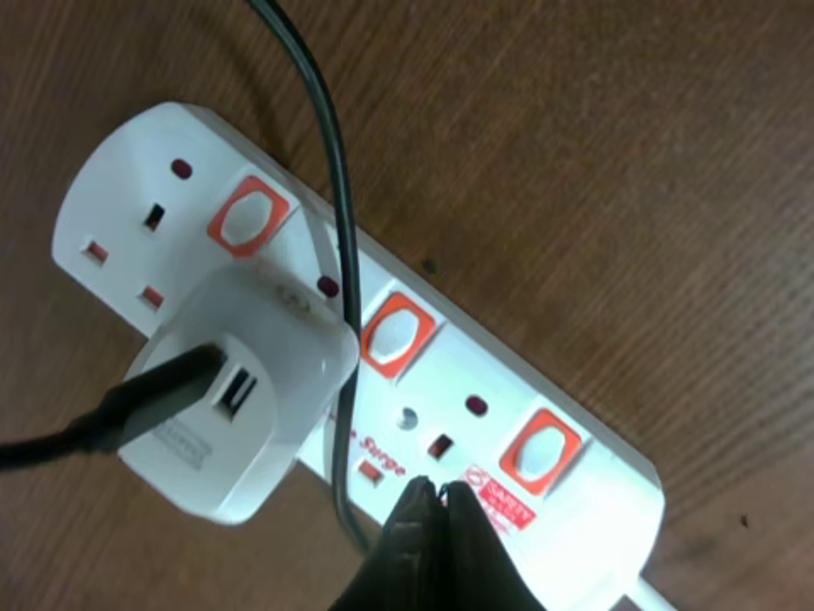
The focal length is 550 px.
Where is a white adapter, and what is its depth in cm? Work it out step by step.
Pixel: (214, 457)
Edges: (158, 489), (302, 288)
Size in pixels = sqrt((302 - 158)**2 + (489 - 288)**2) = 247 px
Physical size ~ 6.5 cm
Distance = focal length * physical size / size in pixels = 550 * 6.5 / 247 = 14.5 cm
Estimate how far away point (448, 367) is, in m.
0.158
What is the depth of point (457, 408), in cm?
15.9
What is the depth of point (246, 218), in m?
0.159
